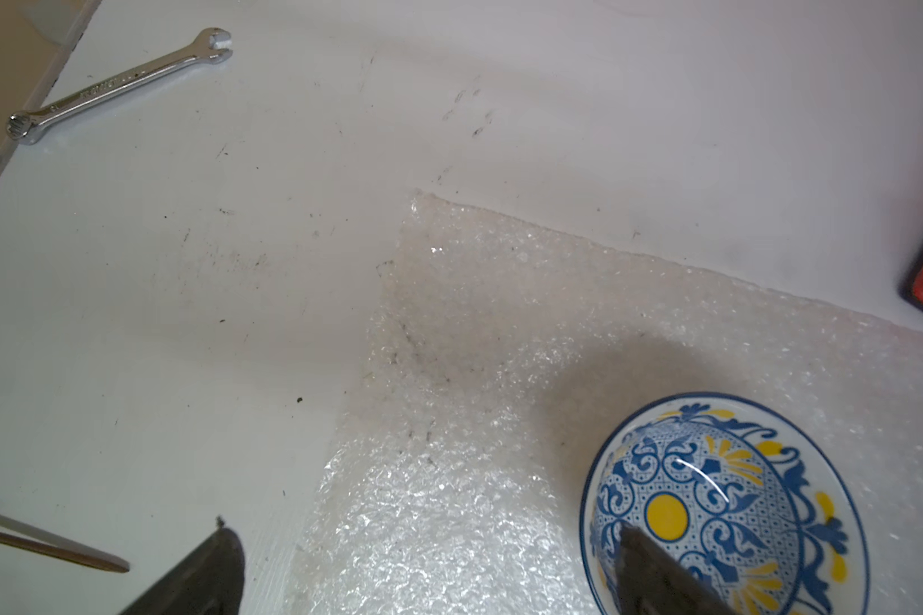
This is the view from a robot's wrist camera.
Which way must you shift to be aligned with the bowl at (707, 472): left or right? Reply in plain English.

To reach the bowl, the hand has to go right.

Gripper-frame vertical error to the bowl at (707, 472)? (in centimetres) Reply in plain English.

The gripper's vertical error to the bowl at (707, 472), expressed in its own frame, is 7 cm down.

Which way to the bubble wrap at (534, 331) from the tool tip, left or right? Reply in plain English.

To bring the tool in line with the bubble wrap, nudge it right.

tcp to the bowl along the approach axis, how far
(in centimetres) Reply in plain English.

The bowl lies ahead of the gripper tips, along the gripper axis, by 9 cm.

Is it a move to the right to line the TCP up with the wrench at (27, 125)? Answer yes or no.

no

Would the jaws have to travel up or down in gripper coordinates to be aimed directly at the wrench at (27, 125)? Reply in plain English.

In the gripper's frame, pointing straight at the wrench at (27, 125) requires the gripper to move up.

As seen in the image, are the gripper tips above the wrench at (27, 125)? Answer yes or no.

No.

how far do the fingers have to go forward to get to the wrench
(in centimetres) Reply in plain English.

The along-axis distance from the fingertips to the wrench works out to 25 cm.

